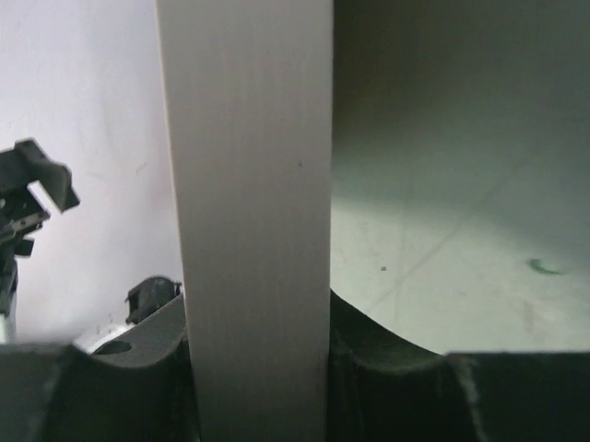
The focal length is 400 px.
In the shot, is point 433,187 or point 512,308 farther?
point 433,187

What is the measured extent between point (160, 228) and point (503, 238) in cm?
87.3

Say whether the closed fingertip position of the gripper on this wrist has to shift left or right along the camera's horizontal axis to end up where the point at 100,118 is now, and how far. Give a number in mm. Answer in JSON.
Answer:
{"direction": "left", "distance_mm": 388}

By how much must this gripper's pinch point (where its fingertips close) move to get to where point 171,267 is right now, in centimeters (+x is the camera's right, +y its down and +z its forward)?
(-29.4, 9.8, 81.8)

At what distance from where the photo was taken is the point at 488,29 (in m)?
0.13

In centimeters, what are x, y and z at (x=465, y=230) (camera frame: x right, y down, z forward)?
(6.4, 0.4, 15.5)

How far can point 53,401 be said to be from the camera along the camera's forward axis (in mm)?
35

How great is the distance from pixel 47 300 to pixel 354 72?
942 mm

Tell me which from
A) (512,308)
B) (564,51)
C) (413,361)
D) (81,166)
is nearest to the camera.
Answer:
(413,361)

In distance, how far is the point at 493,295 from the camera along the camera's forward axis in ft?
0.48

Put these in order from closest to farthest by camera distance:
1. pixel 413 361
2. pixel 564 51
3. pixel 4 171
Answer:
pixel 413 361 < pixel 564 51 < pixel 4 171

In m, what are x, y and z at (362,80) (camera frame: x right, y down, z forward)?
(0.034, -0.072, 0.206)

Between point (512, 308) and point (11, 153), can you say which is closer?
point (512, 308)

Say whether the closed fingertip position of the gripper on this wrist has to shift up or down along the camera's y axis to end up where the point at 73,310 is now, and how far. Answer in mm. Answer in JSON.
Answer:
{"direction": "down", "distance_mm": 199}

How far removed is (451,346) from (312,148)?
0.14 m

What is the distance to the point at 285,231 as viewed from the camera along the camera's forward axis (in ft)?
0.22

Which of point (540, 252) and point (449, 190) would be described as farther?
point (449, 190)

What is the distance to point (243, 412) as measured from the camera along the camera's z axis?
3.10 inches

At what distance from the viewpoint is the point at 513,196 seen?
13.3cm

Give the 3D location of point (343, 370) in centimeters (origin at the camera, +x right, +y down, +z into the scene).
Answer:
(0.9, 2.7, 7.3)

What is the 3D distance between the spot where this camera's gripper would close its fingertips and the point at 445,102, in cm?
9.3

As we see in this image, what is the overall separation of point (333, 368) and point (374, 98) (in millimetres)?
154

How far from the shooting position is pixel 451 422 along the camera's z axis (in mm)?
42

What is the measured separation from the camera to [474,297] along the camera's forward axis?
15.4 centimetres

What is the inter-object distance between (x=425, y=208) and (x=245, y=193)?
0.416 feet

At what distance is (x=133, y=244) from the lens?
0.91 meters
